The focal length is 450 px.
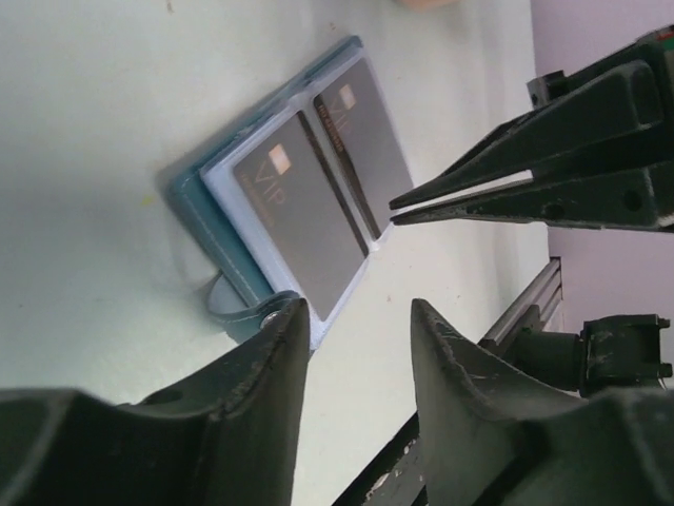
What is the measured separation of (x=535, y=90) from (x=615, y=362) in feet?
1.035

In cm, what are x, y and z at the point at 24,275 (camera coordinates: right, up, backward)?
(-8.6, -0.6, -12.9)

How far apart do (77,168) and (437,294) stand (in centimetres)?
26.6

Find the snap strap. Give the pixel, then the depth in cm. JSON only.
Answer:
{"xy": [230, 307], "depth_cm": 18.5}

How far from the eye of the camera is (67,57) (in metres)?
0.140

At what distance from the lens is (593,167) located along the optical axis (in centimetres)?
16.7

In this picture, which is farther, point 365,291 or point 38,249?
point 365,291

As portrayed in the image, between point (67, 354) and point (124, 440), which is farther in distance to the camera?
point (67, 354)

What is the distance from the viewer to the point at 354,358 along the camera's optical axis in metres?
0.256

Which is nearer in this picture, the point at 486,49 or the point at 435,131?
the point at 435,131

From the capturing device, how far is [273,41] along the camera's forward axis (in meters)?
0.210

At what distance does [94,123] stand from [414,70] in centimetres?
24.4

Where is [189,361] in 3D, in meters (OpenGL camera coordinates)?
(-0.054, -0.040, -0.170)

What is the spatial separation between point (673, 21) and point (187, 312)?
75.3 centimetres

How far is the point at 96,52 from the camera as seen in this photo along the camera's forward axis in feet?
0.480

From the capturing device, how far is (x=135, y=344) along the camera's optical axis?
0.154 m

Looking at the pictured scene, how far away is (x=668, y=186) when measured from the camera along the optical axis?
0.472 ft

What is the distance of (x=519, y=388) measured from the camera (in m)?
0.075
